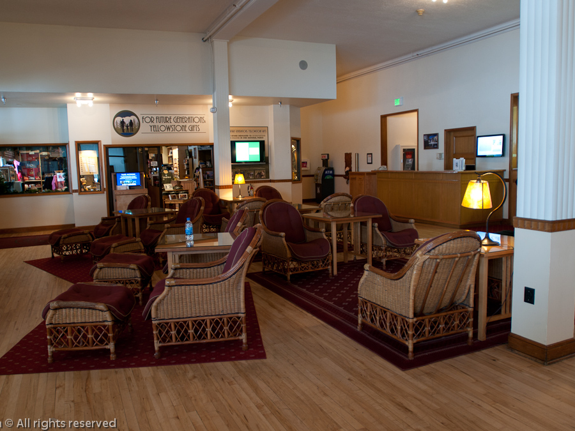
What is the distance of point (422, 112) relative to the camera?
1140 cm

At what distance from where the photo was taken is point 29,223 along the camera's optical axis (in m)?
10.8

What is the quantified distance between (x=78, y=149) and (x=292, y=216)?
6677 mm

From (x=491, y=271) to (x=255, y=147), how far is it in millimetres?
7878

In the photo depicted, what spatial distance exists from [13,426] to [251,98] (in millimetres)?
8267

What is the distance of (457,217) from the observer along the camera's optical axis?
934 cm

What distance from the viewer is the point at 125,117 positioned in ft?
34.8

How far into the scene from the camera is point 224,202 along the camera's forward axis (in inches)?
357

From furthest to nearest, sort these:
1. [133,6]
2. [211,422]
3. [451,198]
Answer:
[451,198] > [133,6] > [211,422]

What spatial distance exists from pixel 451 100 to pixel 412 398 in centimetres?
918

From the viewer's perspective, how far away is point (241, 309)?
3.66 meters

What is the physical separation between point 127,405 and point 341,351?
1.66m

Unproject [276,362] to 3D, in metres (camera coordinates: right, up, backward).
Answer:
(-0.09, -1.14, -3.45)

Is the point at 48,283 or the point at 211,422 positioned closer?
the point at 211,422

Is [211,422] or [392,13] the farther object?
[392,13]

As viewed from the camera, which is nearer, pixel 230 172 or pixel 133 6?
pixel 133 6

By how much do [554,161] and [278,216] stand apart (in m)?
3.54

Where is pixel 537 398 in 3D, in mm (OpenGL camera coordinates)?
(1577, -1153, -2850)

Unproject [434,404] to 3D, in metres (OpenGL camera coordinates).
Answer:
(0.92, -1.18, -2.80)

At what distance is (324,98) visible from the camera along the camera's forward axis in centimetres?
1040

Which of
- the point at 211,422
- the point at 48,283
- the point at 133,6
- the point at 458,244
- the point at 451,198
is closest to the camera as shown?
the point at 211,422

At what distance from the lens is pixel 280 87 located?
9843 millimetres

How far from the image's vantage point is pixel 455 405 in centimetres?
278
